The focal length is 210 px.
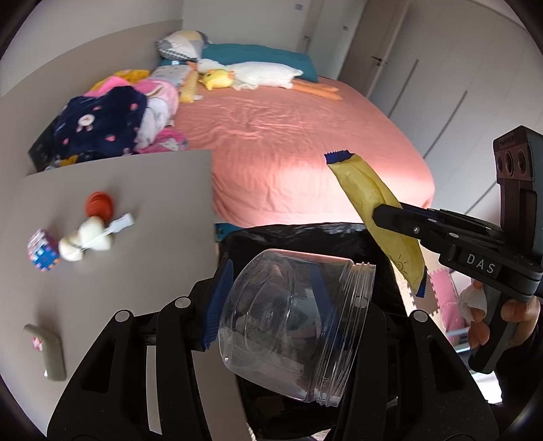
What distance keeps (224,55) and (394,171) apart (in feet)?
4.948

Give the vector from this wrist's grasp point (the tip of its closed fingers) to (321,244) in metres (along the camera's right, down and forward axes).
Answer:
(0.101, 0.027, 0.290)

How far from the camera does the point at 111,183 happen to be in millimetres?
258

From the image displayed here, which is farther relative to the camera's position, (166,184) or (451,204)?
(451,204)

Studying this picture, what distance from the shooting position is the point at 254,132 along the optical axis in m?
0.908

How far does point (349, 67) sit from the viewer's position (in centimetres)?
239.6

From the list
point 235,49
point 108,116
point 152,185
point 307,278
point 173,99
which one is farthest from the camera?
point 235,49

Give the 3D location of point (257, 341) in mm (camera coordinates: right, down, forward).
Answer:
(-6, 52, 74)

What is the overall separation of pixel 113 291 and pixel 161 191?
0.158 meters

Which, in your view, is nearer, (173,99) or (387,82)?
(173,99)

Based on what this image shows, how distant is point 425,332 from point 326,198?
940mm

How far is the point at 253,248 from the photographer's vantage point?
37.4cm

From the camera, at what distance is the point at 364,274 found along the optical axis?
8.1 cm

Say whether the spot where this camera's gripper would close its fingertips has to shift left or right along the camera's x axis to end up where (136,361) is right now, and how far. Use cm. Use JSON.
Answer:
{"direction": "left", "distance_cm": 4.9}

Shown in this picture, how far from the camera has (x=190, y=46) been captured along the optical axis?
1.136 meters

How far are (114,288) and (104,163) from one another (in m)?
0.237

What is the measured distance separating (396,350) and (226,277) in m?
0.085

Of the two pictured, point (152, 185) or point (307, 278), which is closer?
point (307, 278)

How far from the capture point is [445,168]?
1.420m

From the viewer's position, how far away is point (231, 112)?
980 millimetres

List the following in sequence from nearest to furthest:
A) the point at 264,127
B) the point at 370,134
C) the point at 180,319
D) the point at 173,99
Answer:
the point at 180,319 < the point at 173,99 < the point at 264,127 < the point at 370,134

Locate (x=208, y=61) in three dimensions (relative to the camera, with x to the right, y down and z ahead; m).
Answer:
(-0.470, -1.116, 1.164)

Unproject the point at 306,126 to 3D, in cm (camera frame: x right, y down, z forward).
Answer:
(18.2, -47.7, 104.4)

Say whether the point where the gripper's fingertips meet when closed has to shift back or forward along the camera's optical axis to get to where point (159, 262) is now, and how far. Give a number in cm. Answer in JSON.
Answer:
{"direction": "forward", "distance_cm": 8.3}

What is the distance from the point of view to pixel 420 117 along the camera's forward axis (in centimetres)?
158.4

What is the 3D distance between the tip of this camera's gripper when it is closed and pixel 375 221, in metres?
0.086

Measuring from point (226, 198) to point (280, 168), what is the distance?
9.93 inches
